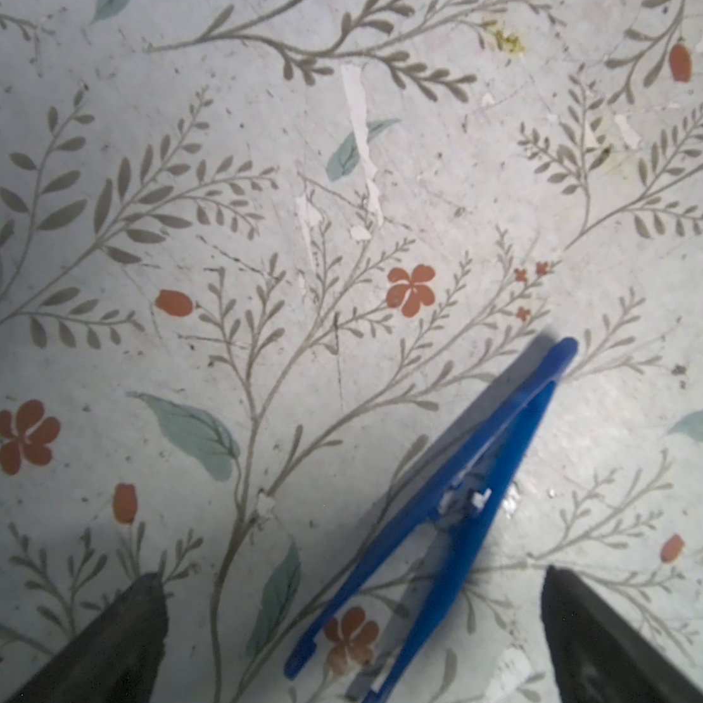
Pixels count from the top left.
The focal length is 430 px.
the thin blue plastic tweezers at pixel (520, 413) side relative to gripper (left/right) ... right
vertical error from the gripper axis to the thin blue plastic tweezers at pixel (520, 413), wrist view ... up 24 millimeters
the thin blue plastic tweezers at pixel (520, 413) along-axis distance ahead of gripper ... 32 millimeters
